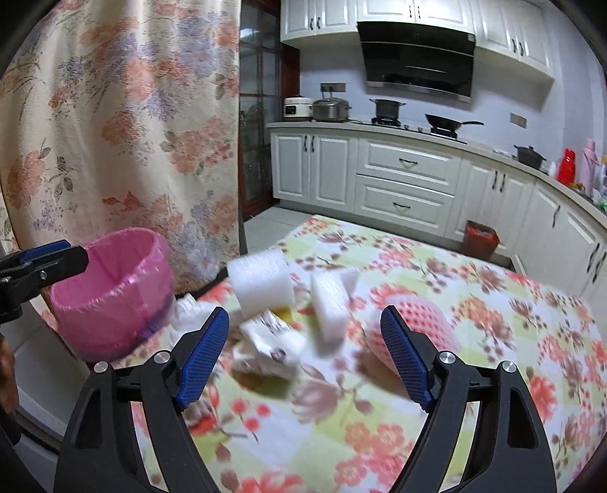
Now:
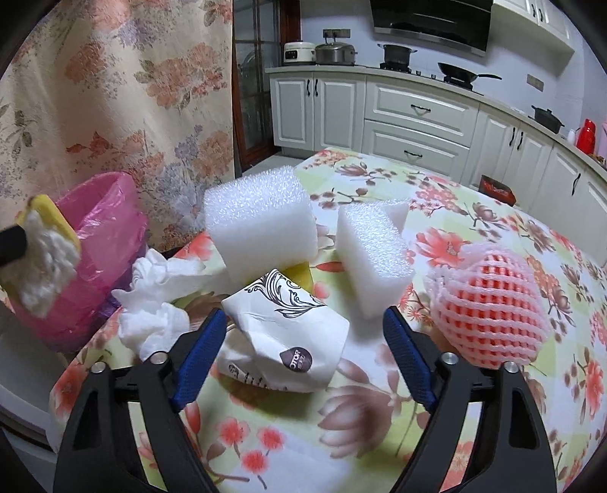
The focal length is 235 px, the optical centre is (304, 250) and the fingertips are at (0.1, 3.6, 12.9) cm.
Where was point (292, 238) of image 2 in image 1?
[278, 294]
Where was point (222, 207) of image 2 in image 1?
[239, 275]
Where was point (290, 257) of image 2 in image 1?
[277, 304]
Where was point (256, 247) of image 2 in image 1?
[258, 298]
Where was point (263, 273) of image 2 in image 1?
[261, 311]
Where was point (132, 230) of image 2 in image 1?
[167, 278]
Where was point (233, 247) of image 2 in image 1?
[245, 298]
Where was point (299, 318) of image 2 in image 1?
[281, 336]
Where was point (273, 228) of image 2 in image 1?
[268, 288]
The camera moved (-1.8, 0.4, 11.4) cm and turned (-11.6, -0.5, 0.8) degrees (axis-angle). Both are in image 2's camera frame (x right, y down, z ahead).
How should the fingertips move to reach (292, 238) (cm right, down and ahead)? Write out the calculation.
In image 1: (278, 294)
Lens distortion: too large to triangulate
Depth ~ 14.3 cm
Right of the camera = (x - centre x) * depth / focal length = (292 - 304) * 14.3 / 235 = -0.7 cm
Down from the camera = (y - centre y) * depth / focal length = (238 - 250) * 14.3 / 235 = -0.7 cm
Offset = (right, down, depth) - fingertips = (-0.7, -0.7, 14.3) - (0.1, 3.6, 12.9) = (-0.8, -4.3, 1.4) cm
Between the fingers? no
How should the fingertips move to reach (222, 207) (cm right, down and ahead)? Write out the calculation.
In image 1: (239, 275)
Lens distortion: too large to triangulate
Depth ~ 13.8 cm
Right of the camera ~ -5.2 cm
Down from the camera ~ -2.7 cm
Offset = (right, down, depth) - fingertips = (-5.2, -2.7, 13.8) - (0.1, 3.6, 12.9) = (-5.3, -6.3, 0.9) cm
Between the fingers? no
